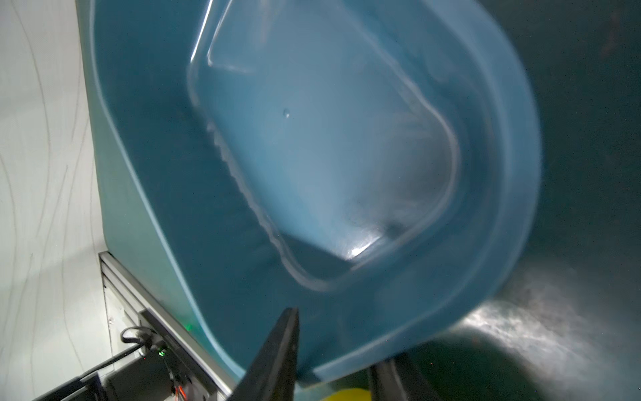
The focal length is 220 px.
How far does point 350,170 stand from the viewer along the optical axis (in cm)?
13.5

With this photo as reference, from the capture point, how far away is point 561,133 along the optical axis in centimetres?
8.7

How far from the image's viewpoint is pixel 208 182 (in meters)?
0.177

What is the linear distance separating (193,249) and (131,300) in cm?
39.2

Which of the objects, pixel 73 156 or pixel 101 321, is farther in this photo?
pixel 101 321

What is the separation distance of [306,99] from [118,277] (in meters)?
0.515

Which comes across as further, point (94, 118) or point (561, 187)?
point (94, 118)

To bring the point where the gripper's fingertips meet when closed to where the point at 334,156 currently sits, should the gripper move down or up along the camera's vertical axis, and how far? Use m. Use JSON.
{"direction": "up", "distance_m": 0.074}

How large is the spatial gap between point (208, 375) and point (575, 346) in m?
0.333

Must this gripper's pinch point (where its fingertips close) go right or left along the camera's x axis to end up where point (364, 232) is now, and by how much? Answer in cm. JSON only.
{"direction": "right", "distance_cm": 2.4}

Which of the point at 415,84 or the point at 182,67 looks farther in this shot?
the point at 182,67

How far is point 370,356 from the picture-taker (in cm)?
7.2

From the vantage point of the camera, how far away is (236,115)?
17.9cm

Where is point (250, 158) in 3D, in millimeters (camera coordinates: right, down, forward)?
(-57, -29, 177)

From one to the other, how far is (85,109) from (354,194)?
53.5 centimetres

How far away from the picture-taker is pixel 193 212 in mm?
160

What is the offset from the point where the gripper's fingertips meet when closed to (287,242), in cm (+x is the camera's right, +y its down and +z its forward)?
(-2.7, -1.9, 7.3)

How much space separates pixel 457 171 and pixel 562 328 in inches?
2.91

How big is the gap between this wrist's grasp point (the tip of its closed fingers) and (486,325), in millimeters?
80

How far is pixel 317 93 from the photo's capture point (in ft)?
0.455

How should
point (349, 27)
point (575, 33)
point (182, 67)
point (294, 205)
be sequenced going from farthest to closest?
point (182, 67) → point (294, 205) → point (349, 27) → point (575, 33)

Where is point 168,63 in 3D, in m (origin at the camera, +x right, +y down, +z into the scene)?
(-0.129, -0.104, 0.187)

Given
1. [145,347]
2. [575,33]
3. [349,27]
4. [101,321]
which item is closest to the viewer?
[575,33]

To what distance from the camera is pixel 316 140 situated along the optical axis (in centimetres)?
14.4

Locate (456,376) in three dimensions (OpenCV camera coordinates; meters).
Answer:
(0.070, 0.088, 0.119)

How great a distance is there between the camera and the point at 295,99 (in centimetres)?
14.8
